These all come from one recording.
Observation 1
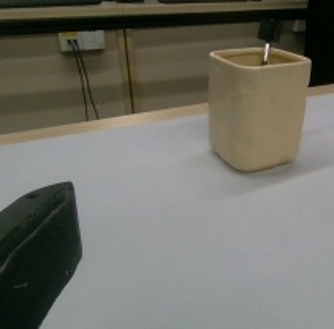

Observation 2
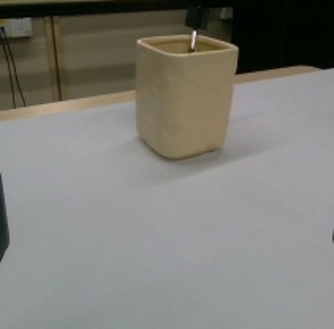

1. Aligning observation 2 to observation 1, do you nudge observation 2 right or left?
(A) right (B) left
(A) right
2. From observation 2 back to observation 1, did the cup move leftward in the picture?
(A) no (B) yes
(A) no
